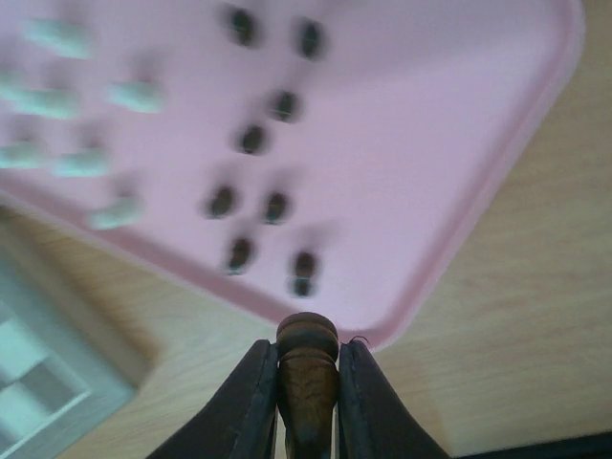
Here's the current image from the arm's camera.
Which has more distance from the camera: pixel (x=92, y=401) or pixel (x=388, y=69)?
1) pixel (x=92, y=401) 2) pixel (x=388, y=69)
1) pixel (x=92, y=401)

Is pixel (x=587, y=164) more than 0.1 m from where the picture was taken?
1) Yes 2) No
1) Yes

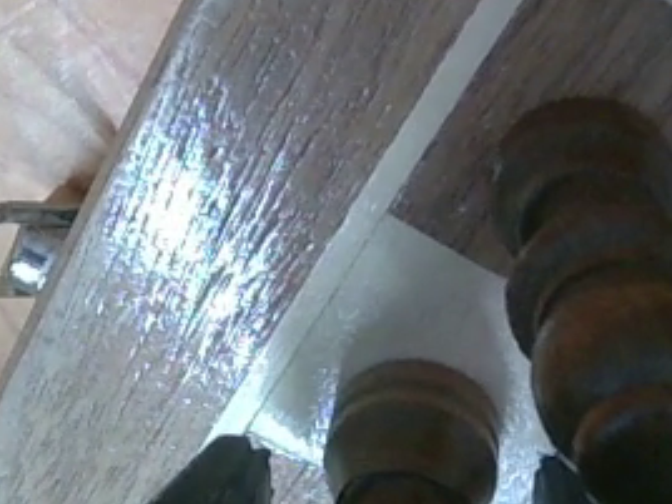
Is pixel (x=427, y=58) more than 0.1 m from where the picture was taken?
1) Yes 2) No
2) No

